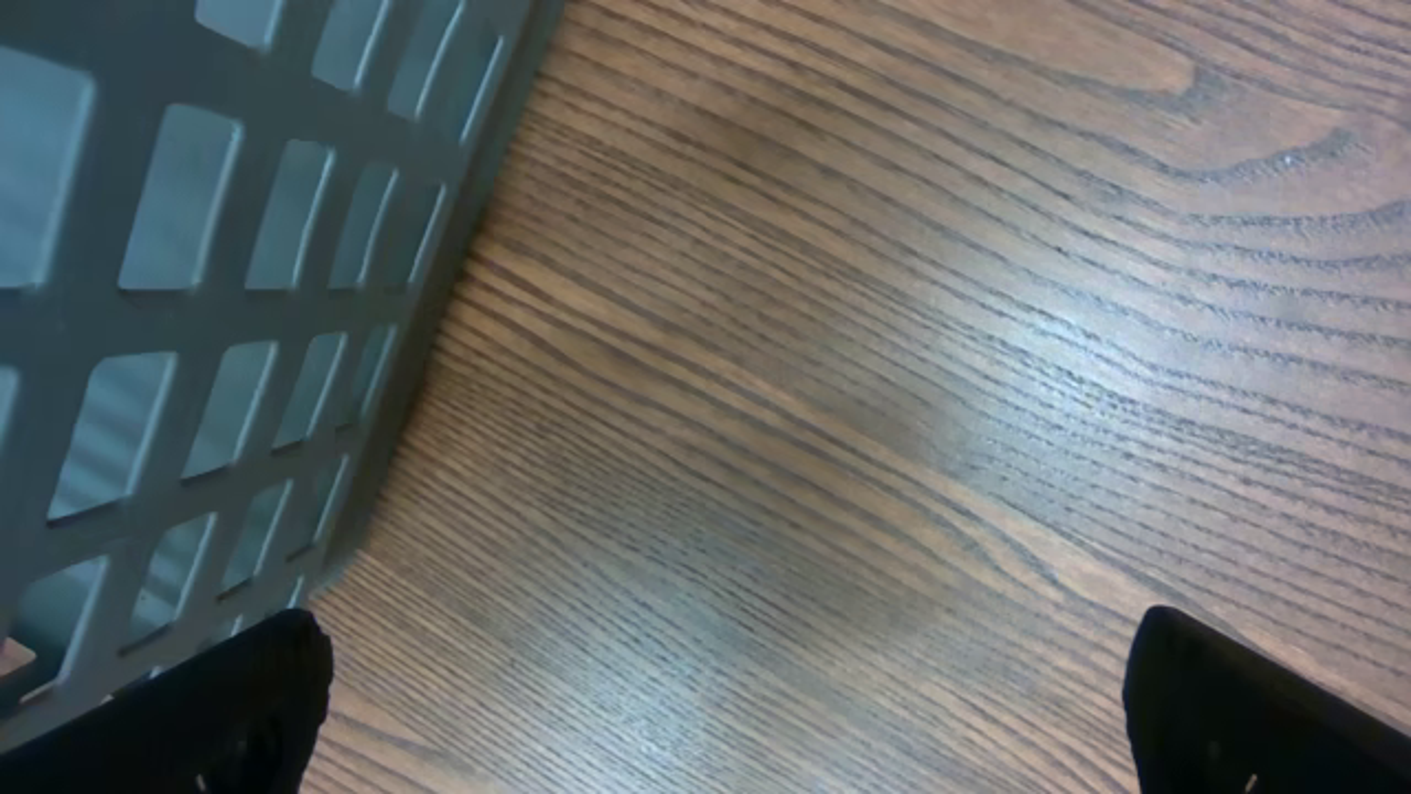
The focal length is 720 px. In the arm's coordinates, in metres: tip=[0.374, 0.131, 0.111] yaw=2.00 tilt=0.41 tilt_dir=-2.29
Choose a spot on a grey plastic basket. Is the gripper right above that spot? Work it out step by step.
Grey plastic basket: pixel (252, 142)
Where the gripper would land: (776, 482)
Error right in the picture ~ -0.071 m
Error up in the picture ~ 0.071 m
Picture right, in the arm's axes = (cos(yaw), sin(yaw)) = (cos(2.00), sin(2.00)) = (-0.416, 0.909)
Picture up, in the arm's axes = (-sin(yaw), cos(yaw)) = (-0.909, -0.416)
Move = error right * picture right + error up * picture up = -0.071 * (-0.416, 0.909) + 0.071 * (-0.909, -0.416) = (-0.035, -0.094) m
Target = tip + move = (0.374, 0.131) + (-0.035, -0.094) = (0.339, 0.037) m
Distance to move = sqrt((-0.035)**2 + (-0.094)**2) = 0.100 m
Lined up (within 0.02 m)? 0.100 >= 0.02, so no
